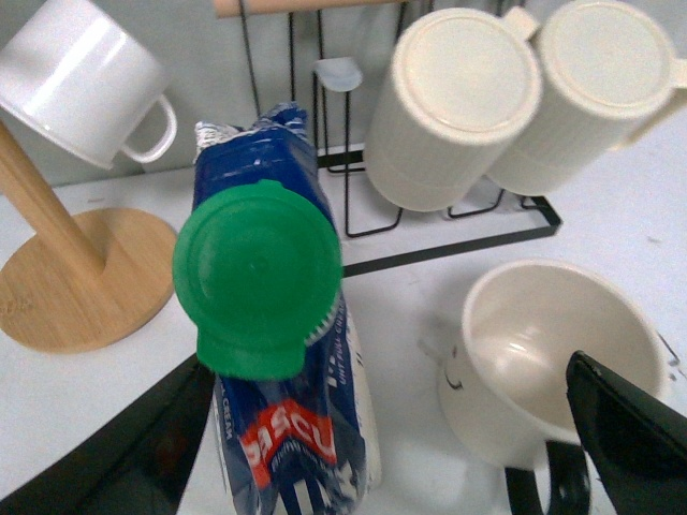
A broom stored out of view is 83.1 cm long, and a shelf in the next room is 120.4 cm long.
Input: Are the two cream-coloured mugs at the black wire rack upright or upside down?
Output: Upside down
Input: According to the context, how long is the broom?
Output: 83.1 cm
Input: Check if the point at column 292, row 413 is closer to camera than the spot at column 600, row 120.
Output: yep
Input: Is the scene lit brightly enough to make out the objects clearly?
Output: Yes, the scene is lit well enough to see the objects clearly.
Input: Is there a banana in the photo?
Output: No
Input: Depth to the spot at column 38, row 444, please. Answer in inches. Reply in plain English.
Output: 9.5 in from the camera.
